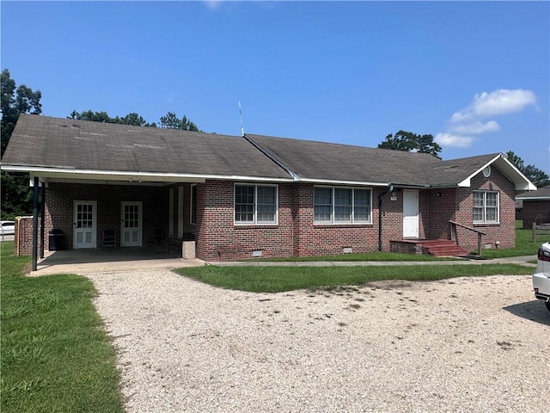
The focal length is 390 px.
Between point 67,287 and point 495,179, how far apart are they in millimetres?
17747

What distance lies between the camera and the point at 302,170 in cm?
1470

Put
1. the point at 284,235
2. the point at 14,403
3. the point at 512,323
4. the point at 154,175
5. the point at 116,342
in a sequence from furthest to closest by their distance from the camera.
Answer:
the point at 284,235
the point at 154,175
the point at 512,323
the point at 116,342
the point at 14,403

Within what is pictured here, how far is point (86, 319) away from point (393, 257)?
10.9 m

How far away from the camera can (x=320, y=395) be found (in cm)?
380

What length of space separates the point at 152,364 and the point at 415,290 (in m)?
6.40

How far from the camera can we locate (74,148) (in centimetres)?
1263

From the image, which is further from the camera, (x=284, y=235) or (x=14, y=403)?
(x=284, y=235)

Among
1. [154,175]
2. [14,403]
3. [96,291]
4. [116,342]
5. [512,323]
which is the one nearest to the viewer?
[14,403]

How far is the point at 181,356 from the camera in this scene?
475 centimetres

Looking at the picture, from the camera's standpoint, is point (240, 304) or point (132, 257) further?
point (132, 257)

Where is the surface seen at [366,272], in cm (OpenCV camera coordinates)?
(256, 184, 1101)

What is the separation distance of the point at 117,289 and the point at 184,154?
22.3ft

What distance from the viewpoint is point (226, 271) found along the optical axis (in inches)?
429

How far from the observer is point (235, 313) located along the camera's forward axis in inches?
264

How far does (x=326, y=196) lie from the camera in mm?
15148

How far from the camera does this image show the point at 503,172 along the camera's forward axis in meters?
18.3

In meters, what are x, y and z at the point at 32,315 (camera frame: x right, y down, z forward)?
(-3.98, 1.78, 6.44)

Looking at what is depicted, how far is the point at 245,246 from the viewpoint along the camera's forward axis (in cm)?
1366

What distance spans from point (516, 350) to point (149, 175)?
1001 cm

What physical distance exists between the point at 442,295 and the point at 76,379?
281 inches

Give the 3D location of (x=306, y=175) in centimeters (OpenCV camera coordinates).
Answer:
(114, -114, 1429)
